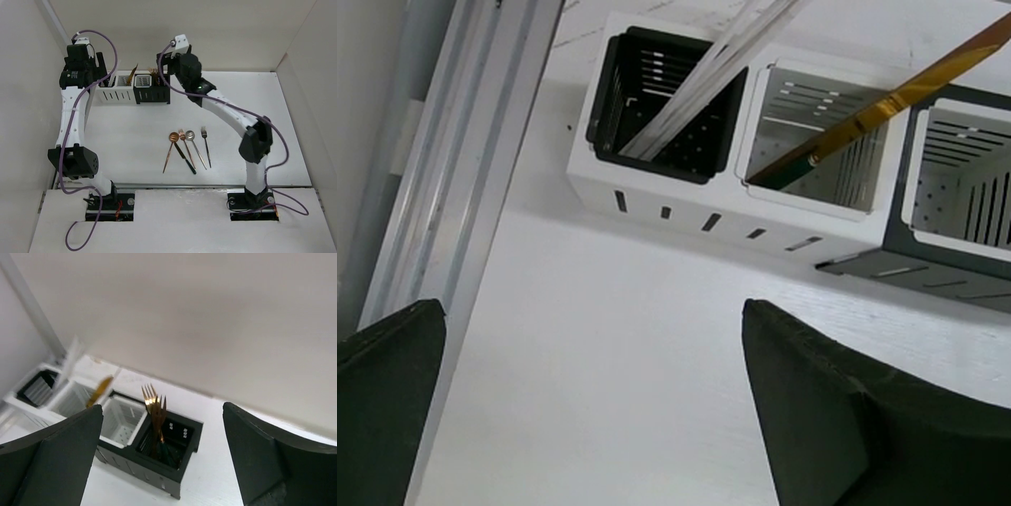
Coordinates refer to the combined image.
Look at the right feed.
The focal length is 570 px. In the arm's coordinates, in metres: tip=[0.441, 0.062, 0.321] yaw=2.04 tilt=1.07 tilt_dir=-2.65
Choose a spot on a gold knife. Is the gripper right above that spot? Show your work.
Gold knife: at (895, 97)
Spot straight below the gripper: (622, 337)
Offset right in the image ≈ 0.159 m
Offset up in the image ≈ 0.127 m
Image right, in the arm's axes = (cos(yaw), sin(yaw)) = (cos(2.04), sin(2.04)) = (-0.452, 0.892)
Image up, in the arm's axes = (-sin(yaw), cos(yaw)) = (-0.892, -0.452)
Move = offset right * image right + offset up * image up = 0.159 * (-0.452, 0.892) + 0.127 * (-0.892, -0.452) = (-0.185, 0.084) m
Goal = tip + move = (0.441, 0.062) + (-0.185, 0.084) = (0.256, 0.146) m
Length of the move = sqrt((-0.185)^2 + 0.084^2) = 0.203 m
Lined up (within 0.02 m)? 0.203 >= 0.02, so no
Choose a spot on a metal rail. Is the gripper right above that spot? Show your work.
Metal rail: at (455, 156)
Spot straight below the gripper: (622, 337)
Offset right in the image ≈ -0.144 m
Offset up in the image ≈ 0.160 m
Image right, in the arm's axes = (cos(yaw), sin(yaw)) = (cos(2.04), sin(2.04)) = (-0.452, 0.892)
Image up, in the arm's axes = (-sin(yaw), cos(yaw)) = (-0.892, -0.452)
Move = offset right * image right + offset up * image up = -0.144 * (-0.452, 0.892) + 0.160 * (-0.892, -0.452) = (-0.078, -0.201) m
Goal = tip + move = (0.441, 0.062) + (-0.078, -0.201) = (0.363, -0.139) m
Length of the move = sqrt((-0.078)^2 + (-0.201)^2) = 0.216 m
Lined up (within 0.02 m)? 0.216 >= 0.02, so no
